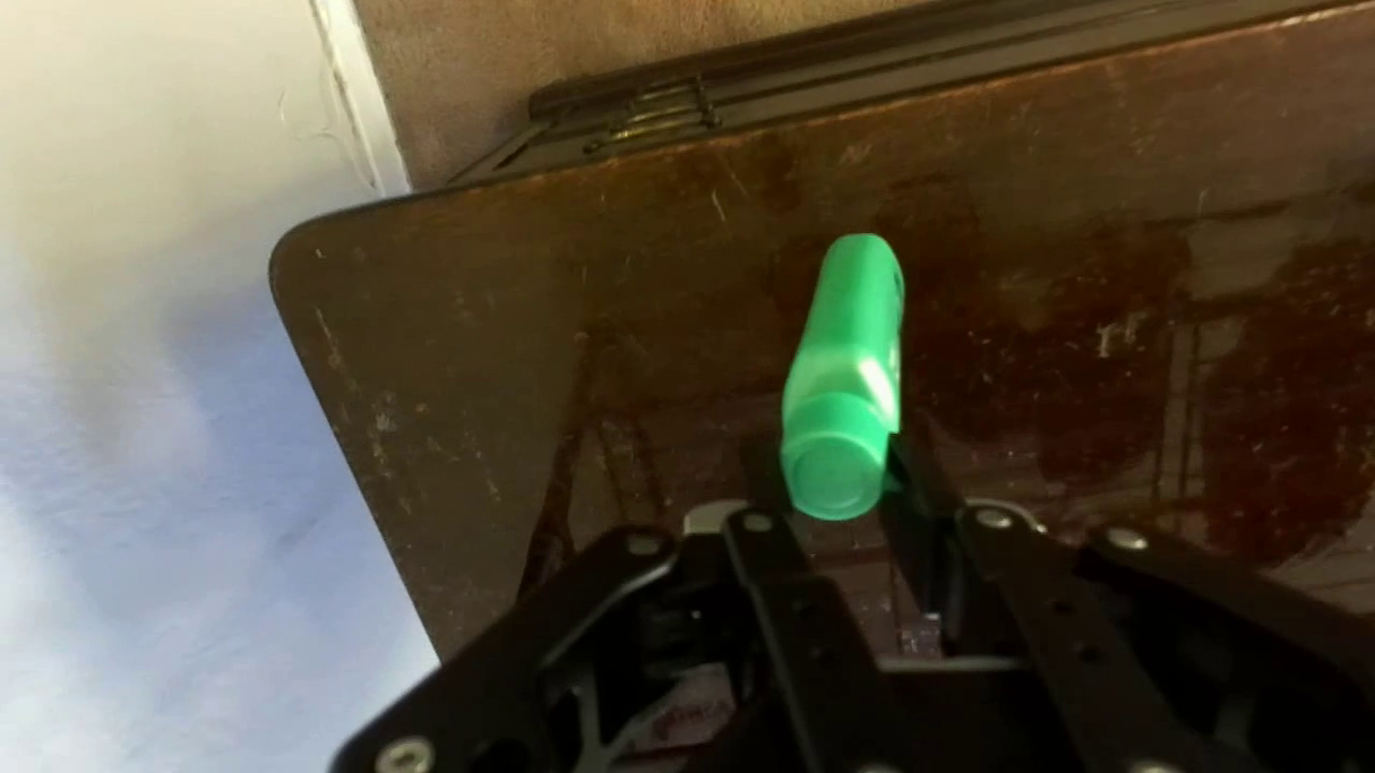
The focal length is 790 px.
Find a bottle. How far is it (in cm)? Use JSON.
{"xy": [852, 332], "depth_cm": 18.7}
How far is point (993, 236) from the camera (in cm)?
33.9
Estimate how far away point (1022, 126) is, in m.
0.319
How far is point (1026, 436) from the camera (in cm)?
37.6
